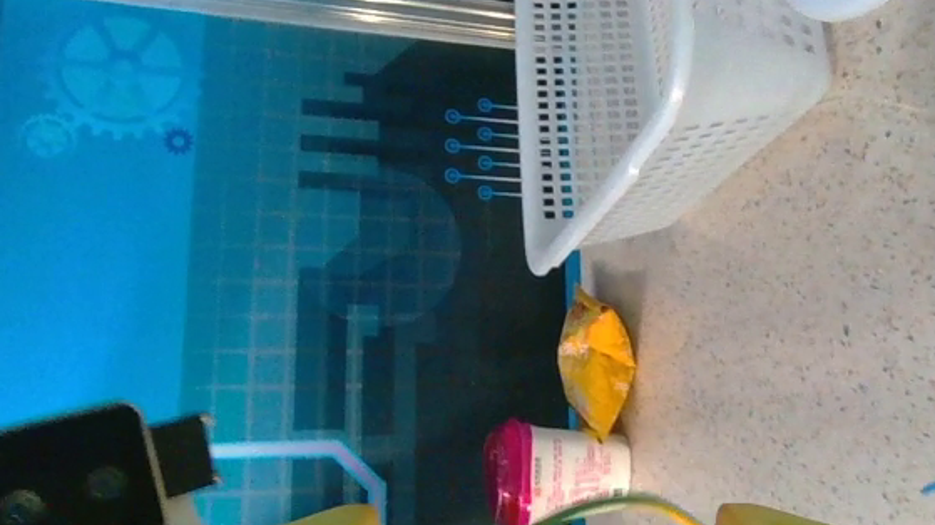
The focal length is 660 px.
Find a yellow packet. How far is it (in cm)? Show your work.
Position in the image: (596, 363)
Edges: (582, 417), (609, 306)
Span in pixels = sqrt((609 - 582)^2 + (417 - 306)^2) = 114 px
True span: about 9.8 cm
Distance from the camera = focal length * true span / span in pixels = 660 * 9.8 / 114 = 56.7 cm
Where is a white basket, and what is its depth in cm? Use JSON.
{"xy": [720, 50], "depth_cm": 26.9}
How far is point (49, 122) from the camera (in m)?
0.662
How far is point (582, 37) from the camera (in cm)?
54.8
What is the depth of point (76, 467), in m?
0.164
